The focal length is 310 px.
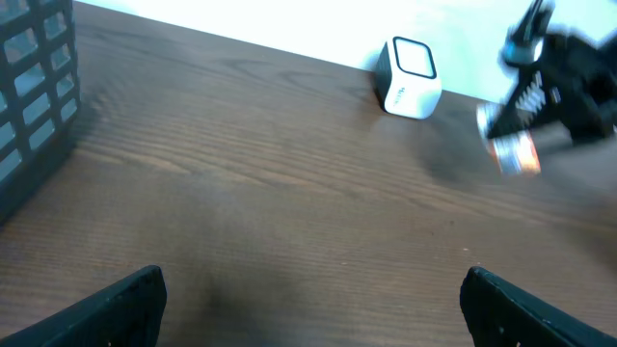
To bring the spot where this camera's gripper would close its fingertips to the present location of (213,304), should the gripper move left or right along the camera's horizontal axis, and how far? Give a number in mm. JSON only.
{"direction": "left", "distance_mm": 69}

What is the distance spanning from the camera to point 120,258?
229mm

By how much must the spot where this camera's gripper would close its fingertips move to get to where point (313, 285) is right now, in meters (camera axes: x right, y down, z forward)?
(0.003, 0.057, 0.160)

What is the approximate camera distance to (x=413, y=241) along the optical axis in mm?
319

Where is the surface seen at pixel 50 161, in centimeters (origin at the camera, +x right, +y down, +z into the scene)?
(-22.0, -1.1, 26.2)

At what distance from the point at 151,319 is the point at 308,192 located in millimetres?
242

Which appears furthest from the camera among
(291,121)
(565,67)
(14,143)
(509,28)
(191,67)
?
(509,28)

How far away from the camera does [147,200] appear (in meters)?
0.271

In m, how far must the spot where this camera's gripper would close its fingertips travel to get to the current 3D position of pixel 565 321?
0.062

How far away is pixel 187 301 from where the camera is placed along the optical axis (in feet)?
0.723

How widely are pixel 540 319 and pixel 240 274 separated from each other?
0.703ft

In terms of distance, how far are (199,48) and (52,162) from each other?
0.997 feet

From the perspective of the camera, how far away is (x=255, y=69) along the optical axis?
0.495m

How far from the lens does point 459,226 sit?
0.354m

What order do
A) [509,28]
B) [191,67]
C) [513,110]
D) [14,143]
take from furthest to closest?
[509,28] > [191,67] > [513,110] > [14,143]

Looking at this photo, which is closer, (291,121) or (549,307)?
(549,307)

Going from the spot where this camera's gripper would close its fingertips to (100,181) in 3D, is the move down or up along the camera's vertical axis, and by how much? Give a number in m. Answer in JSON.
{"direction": "up", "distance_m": 0.027}

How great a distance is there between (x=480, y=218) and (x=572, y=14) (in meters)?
0.464

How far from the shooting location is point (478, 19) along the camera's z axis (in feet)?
1.828

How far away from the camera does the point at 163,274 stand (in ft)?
0.754

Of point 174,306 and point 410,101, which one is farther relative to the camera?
point 410,101

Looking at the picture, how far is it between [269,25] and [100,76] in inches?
11.48

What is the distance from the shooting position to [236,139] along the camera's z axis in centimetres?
36.2

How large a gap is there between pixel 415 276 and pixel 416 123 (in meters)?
0.292

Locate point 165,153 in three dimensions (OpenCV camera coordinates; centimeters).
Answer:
(-14.8, -2.1, 31.6)

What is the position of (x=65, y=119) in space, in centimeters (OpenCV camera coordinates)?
(-19.8, -4.5, 24.9)

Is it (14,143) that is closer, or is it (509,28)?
(14,143)
